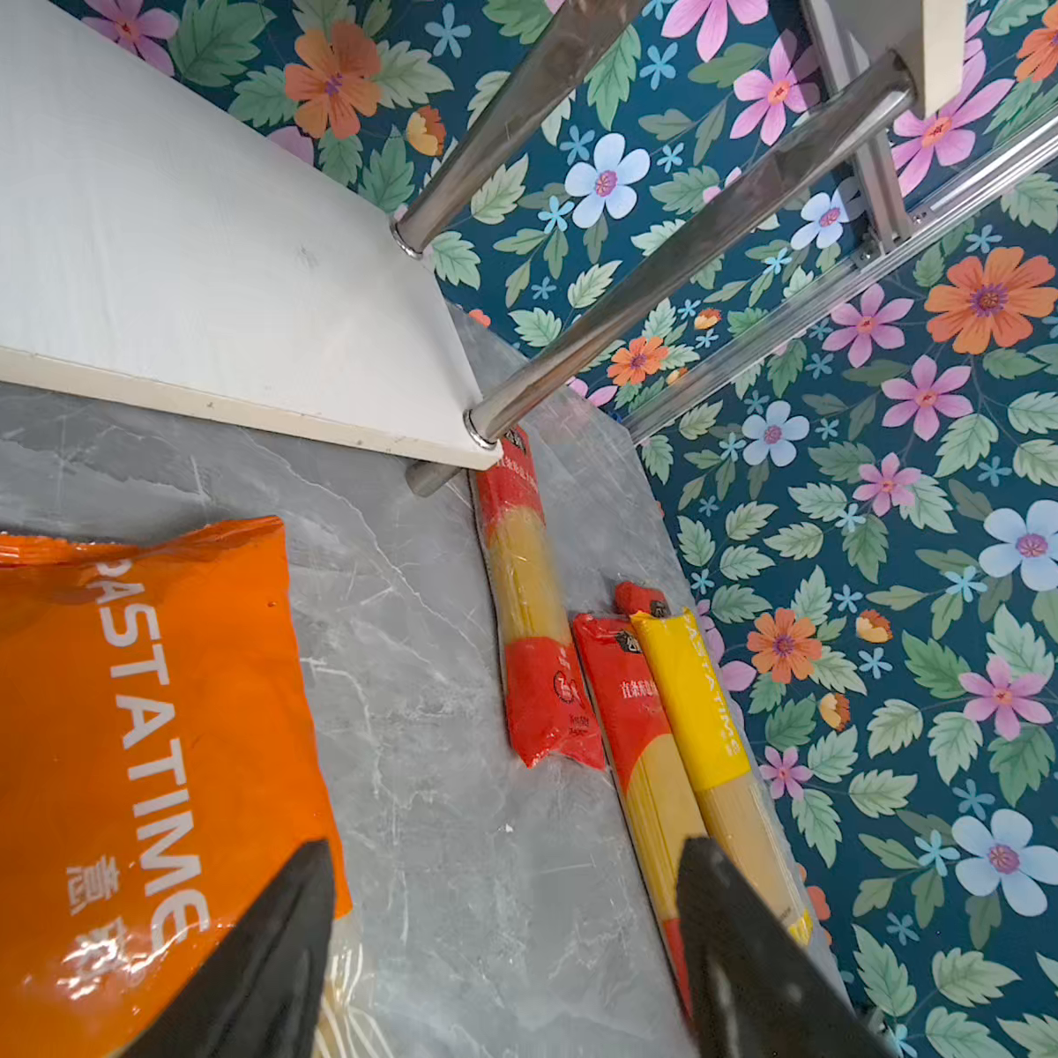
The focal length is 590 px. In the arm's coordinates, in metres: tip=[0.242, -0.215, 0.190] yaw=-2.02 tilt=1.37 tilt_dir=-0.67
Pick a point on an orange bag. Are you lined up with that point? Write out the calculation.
Orange bag: pixel (14, 780)
Going straight down, the gripper lands at: (137, 1007)
Gap right in the picture ≈ -0.051 m
Gap up in the picture ≈ 0.040 m
Picture right, in the arm's axes = (cos(yaw), sin(yaw)) = (cos(-2.02), sin(-2.02)) = (-0.434, -0.901)
Picture up, in the arm's axes = (-sin(yaw), cos(yaw)) = (0.901, -0.434)
Move = gap right × picture right + gap up × picture up = -0.051 × (-0.434, -0.901) + 0.040 × (0.901, -0.434) = (0.058, 0.029) m
Goal = tip + move = (0.242, -0.215) + (0.058, 0.029) = (0.300, -0.186) m
Length of the move = √(0.058² + 0.029²) = 0.065 m
Lined up (within 0.02 m)? 0.065 ≥ 0.02, so no
